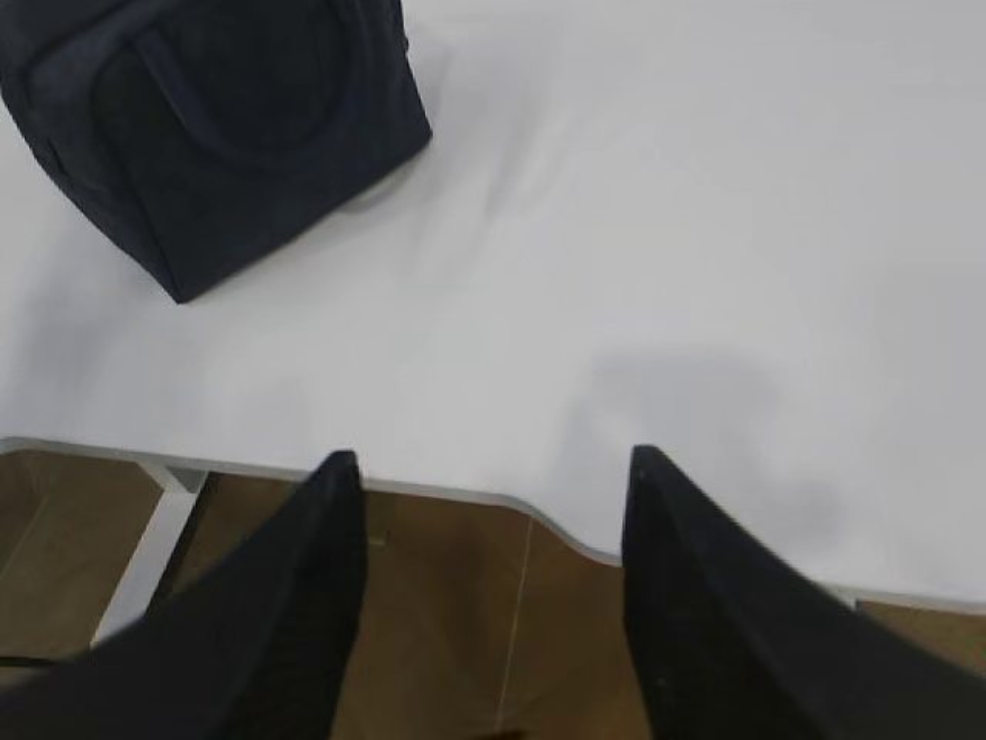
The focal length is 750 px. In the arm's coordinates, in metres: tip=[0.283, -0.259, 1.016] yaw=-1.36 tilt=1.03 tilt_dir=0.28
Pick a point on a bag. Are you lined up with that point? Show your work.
Bag: pixel (204, 127)
Spot straight below the gripper: (545, 729)
Error right in the picture ≈ -0.173 m
Error up in the picture ≈ 0.297 m
Picture right, in the arm's axes = (cos(yaw), sin(yaw)) = (cos(-1.36), sin(-1.36)) = (0.209, -0.978)
Picture up, in the arm's axes = (-sin(yaw), cos(yaw)) = (0.978, 0.209)
Move = error right × picture right + error up × picture up = -0.173 × (0.209, -0.978) + 0.297 × (0.978, 0.209) = (0.254, 0.231) m
Target = tip + move = (0.283, -0.259) + (0.254, 0.231) = (0.537, -0.028) m
Length of the move = √(0.254² + 0.231²) = 0.343 m
Lined up (within 0.02 m)? 0.343 ≥ 0.02, so no
